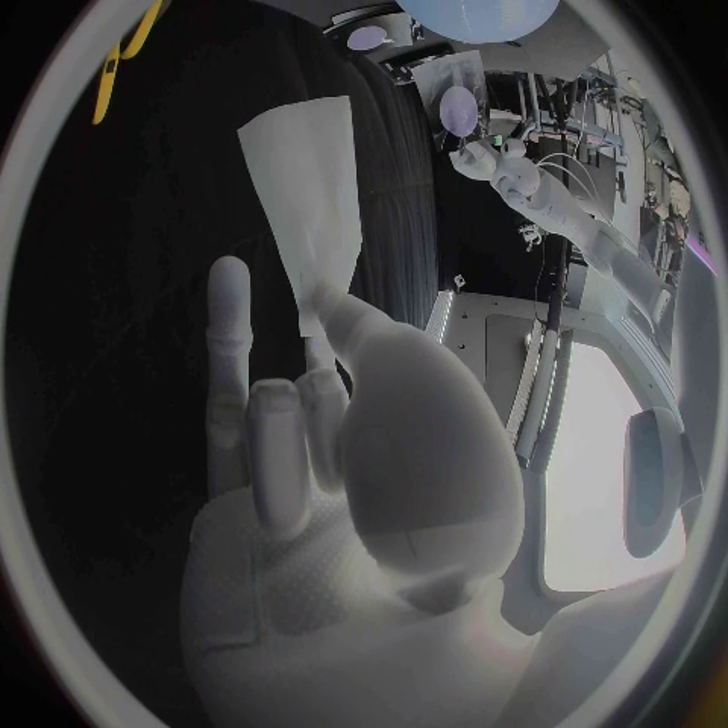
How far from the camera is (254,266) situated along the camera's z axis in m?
0.452

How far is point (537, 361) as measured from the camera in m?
0.454

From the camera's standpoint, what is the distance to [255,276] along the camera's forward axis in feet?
1.515
